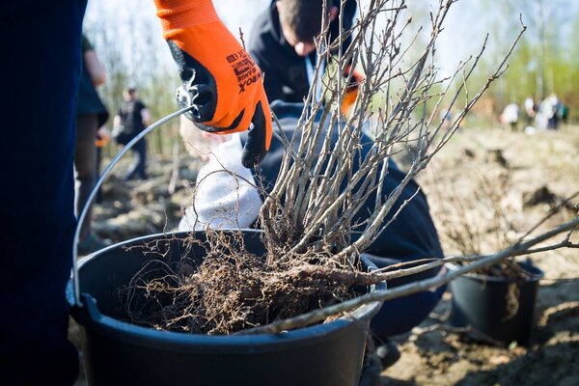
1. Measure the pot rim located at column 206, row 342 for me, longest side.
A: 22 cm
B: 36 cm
B
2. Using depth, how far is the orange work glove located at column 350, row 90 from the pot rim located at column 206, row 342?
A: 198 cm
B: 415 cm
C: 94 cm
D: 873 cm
C
